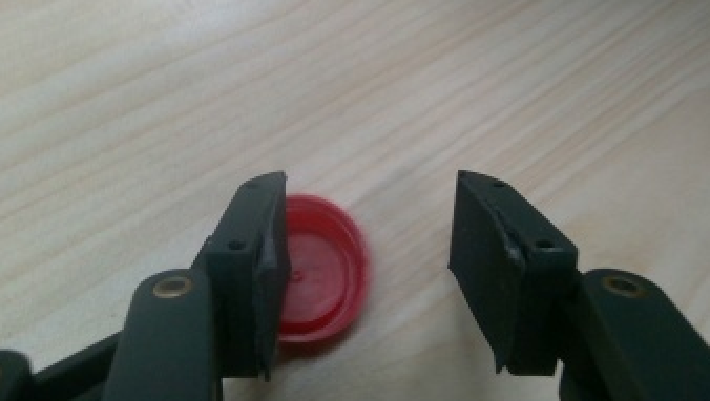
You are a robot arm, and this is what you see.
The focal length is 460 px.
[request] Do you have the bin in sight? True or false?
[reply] false
